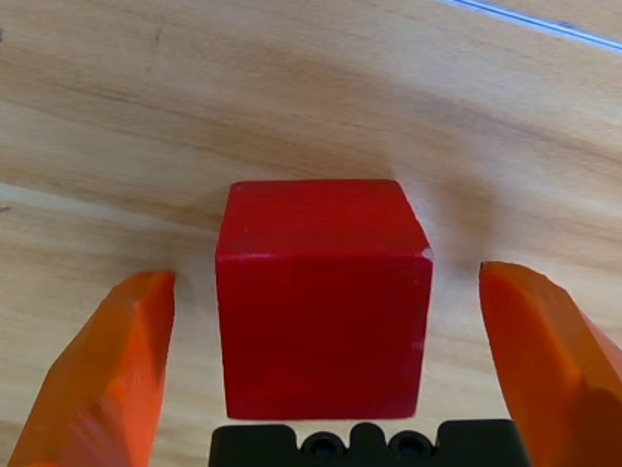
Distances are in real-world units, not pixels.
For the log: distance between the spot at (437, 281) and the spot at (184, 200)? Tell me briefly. Roughly 6.9 centimeters.
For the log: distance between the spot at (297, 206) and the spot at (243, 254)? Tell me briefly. Roughly 2.5 centimeters.
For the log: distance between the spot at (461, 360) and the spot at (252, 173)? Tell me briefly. Roughly 8.1 centimeters.
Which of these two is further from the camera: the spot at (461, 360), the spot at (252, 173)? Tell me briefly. The spot at (461, 360) is further.
